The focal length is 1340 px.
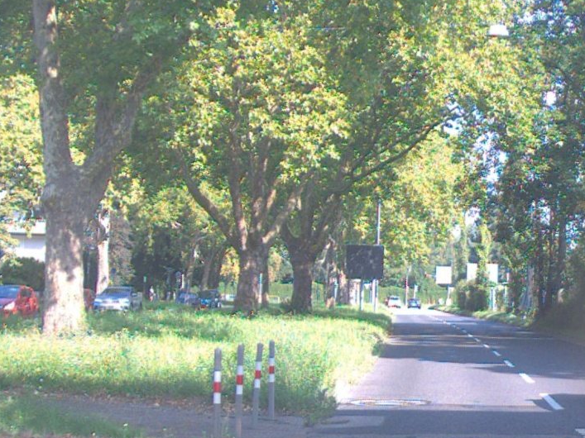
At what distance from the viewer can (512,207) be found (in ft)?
236

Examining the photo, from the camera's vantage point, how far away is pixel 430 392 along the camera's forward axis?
882 inches

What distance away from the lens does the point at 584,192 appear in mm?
44800

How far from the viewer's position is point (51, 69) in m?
25.2

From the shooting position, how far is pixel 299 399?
18811mm

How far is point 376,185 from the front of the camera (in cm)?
6753

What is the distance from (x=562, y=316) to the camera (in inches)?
2303

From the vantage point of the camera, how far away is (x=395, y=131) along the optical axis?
55.6 metres

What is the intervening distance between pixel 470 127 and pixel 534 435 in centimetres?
4251

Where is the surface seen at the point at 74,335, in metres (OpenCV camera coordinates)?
(-3.87, 2.01, 24.79)

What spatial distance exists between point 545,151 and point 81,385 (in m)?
33.6

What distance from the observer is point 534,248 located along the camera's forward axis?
6745 centimetres

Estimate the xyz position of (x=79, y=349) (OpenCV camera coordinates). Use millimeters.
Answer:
(-3454, 2048, 22640)

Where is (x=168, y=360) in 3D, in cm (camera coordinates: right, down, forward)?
(-191, 212, 2132)
